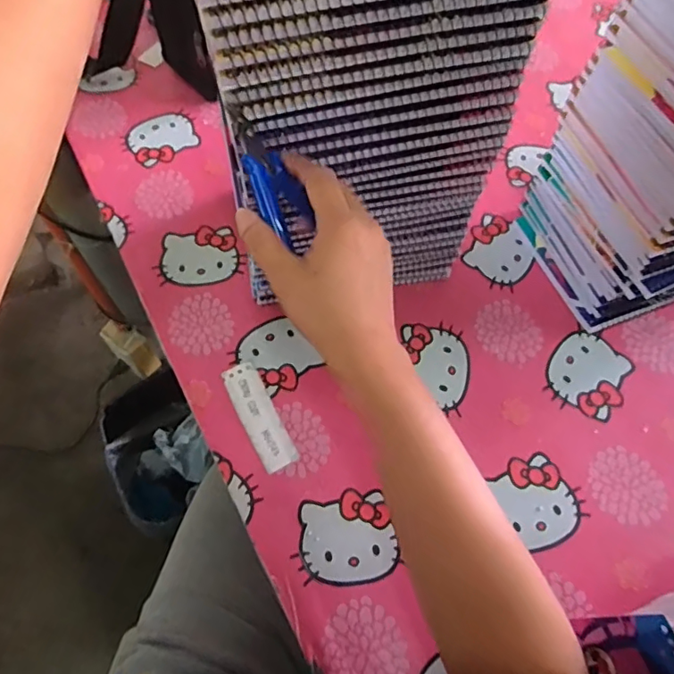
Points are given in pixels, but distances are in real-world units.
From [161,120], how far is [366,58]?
1.362 ft

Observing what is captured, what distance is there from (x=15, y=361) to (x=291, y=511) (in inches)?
47.15

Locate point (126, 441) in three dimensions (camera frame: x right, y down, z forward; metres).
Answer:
(-0.397, 0.197, 0.997)

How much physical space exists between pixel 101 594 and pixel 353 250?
1142 mm

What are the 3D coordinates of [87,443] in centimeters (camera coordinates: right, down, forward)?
(-59.1, 25.3, 125.7)

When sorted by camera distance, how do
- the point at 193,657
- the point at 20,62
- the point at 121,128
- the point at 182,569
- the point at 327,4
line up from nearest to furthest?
the point at 20,62 → the point at 327,4 → the point at 193,657 → the point at 182,569 → the point at 121,128

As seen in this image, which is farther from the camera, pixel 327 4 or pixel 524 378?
pixel 524 378

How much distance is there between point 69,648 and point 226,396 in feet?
3.120

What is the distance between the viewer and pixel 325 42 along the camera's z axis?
30.3cm

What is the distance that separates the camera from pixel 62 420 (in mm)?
1326

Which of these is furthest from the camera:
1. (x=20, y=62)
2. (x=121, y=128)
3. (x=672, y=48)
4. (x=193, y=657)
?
(x=121, y=128)

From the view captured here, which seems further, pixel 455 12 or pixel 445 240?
pixel 445 240

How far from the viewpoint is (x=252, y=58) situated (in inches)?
11.83

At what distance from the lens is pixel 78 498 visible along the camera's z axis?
1200 millimetres

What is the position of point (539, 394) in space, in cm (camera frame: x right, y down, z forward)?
(18.8, 5.3, 48.8)

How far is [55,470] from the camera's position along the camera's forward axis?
48.31 inches

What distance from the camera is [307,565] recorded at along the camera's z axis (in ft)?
1.379

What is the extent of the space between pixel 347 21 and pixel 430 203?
172 mm

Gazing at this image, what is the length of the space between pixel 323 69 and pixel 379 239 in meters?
0.105

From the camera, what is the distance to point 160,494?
1.051 metres

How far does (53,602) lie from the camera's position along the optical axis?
1.122m

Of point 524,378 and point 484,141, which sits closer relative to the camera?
point 484,141

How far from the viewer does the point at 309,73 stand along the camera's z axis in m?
0.316
